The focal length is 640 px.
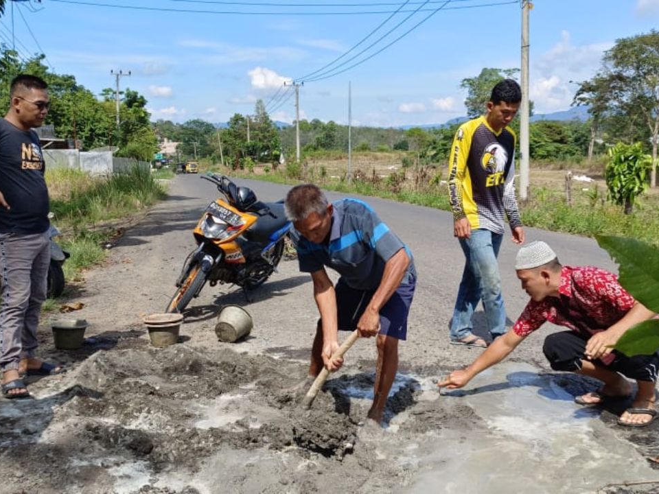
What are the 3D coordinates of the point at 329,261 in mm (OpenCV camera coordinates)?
(1, 80, 3624)

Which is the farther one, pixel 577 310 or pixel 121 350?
pixel 121 350

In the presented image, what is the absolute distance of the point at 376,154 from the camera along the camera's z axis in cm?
5941

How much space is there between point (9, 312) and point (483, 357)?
3.04m

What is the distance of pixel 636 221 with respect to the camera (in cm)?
1262

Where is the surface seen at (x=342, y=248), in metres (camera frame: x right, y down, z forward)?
(0.07, 0.01, 3.48)

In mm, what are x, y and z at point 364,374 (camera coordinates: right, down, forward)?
(250, 912, 4561)

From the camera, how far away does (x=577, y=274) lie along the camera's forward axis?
3.67 m

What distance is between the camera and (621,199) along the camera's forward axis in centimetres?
1380

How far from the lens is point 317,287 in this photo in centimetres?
375

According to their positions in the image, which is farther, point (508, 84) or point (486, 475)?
point (508, 84)

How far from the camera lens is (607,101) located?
35860 millimetres

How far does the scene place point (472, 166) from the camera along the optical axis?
16.1 ft

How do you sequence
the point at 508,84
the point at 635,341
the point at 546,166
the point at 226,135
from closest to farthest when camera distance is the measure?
the point at 635,341 < the point at 508,84 < the point at 546,166 < the point at 226,135

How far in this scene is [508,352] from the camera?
3787mm

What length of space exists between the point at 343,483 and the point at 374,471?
0.20m

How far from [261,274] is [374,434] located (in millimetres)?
3580

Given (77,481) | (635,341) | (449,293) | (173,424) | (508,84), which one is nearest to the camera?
(635,341)

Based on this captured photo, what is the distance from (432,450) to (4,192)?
10.3 feet

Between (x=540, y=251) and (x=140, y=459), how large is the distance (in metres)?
2.44

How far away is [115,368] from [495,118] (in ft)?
10.9

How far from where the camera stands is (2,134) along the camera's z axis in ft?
13.5

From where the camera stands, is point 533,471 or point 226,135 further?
point 226,135
